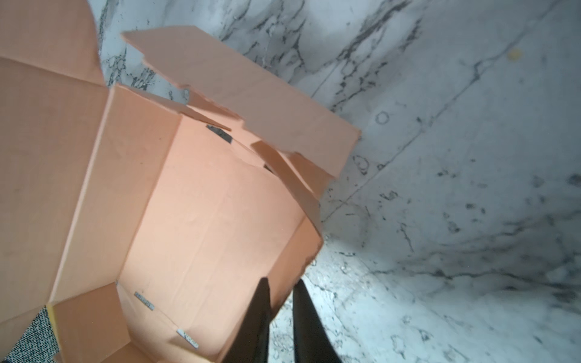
<question>The surface at (498, 226) or the surface at (306, 34), which one's closer?</question>
<answer>surface at (498, 226)</answer>
<question>Tell me the distance from the viewpoint to the surface at (411, 291). [millimeters]</question>
<answer>103</answer>
<question>How far is the surface at (306, 34) to the surface at (252, 323)? [millimeters]</question>
<answer>130</answer>
<question>Depth-wise, the surface at (339, 97) or the surface at (503, 127): which comes first?</question>
<answer>surface at (503, 127)</answer>
<question>Can you tell if the surface at (73, 56) is closer to the camera than the surface at (252, 323)?</question>
<answer>No.</answer>
<question>dist the surface at (503, 127) to the surface at (73, 56)? [millimeters]</question>
<answer>180</answer>
<question>Calculate the distance from the surface at (411, 291) to the surface at (498, 226). [millimeters]</question>
<answer>46</answer>
